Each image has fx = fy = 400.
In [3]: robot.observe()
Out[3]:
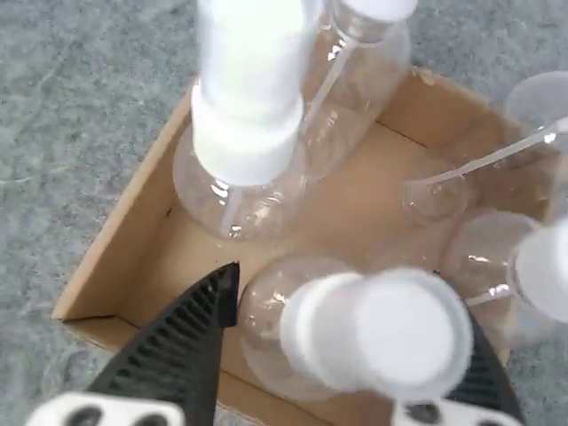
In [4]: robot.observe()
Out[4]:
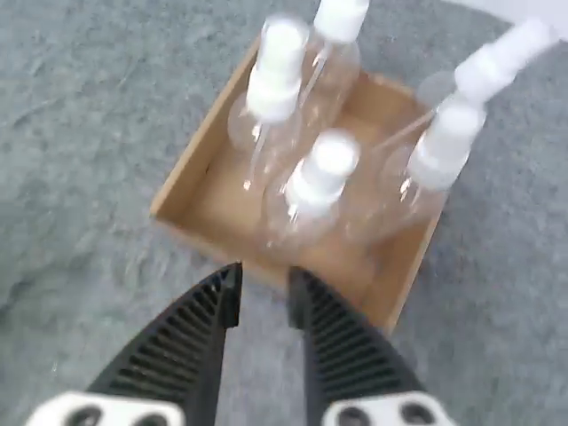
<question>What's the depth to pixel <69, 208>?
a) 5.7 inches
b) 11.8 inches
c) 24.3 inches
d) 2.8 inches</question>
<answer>b</answer>
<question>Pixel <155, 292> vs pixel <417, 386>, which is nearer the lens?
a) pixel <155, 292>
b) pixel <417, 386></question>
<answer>b</answer>
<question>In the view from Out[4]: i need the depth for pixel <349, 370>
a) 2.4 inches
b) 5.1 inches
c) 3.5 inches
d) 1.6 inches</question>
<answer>c</answer>
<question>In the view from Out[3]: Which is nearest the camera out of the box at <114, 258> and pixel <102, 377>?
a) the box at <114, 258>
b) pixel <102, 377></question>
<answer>b</answer>
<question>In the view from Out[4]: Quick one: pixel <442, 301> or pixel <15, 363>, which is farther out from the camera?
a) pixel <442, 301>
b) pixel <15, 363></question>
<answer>a</answer>
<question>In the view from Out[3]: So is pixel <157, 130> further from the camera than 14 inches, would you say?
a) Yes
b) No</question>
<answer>b</answer>
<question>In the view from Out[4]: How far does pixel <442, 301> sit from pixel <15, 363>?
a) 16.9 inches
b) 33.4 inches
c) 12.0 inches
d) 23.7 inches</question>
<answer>c</answer>
